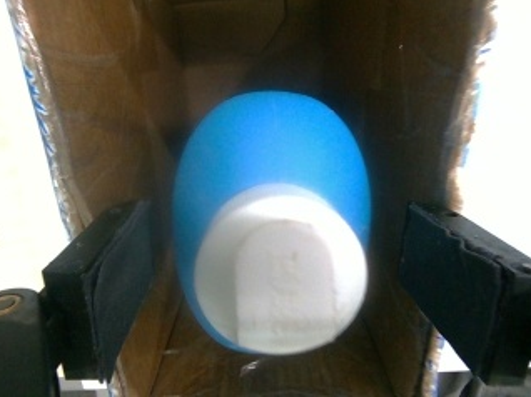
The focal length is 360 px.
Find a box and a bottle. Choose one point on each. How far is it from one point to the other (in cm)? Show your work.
Box: at (134, 60), depth: about 14.0 cm
Bottle: at (271, 201), depth: about 6.7 cm
Gap in the image plane: about 7.1 cm
Depth gap = 14.0 - 6.7 = 7.3 cm
Total distance = sqrt(gap in the image plane^2 + depth gap^2) = sqrt(7.1^2 + 7.3^2) = 10.2 cm
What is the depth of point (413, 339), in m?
0.101
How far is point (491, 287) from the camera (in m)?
0.063
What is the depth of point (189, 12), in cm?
22.1
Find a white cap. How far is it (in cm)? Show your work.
Position in the image: (281, 267)
Edge pixels: (219, 213), (338, 332)
Apparent size = sqrt((338 - 219)^2 + (332 - 213)^2) = 168 px
Real size: about 3.5 cm
Depth = focal length * real size / apparent size = 360 * 3.5 / 168 = 7.5 cm
